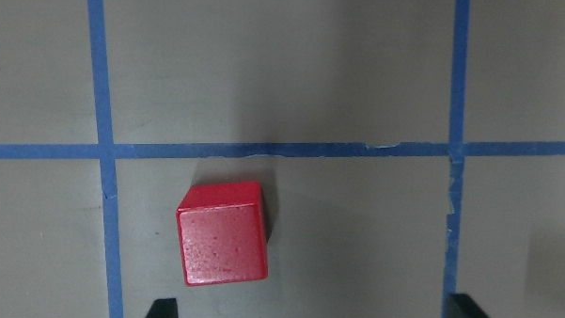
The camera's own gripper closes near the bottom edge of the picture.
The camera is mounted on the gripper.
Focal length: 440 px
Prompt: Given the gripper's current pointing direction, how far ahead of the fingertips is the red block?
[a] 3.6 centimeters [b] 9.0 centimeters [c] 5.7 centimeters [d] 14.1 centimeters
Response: [b]

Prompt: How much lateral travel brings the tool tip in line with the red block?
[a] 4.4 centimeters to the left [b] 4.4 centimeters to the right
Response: [a]

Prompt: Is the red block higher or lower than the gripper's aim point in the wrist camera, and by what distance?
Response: 0.8 centimeters up.

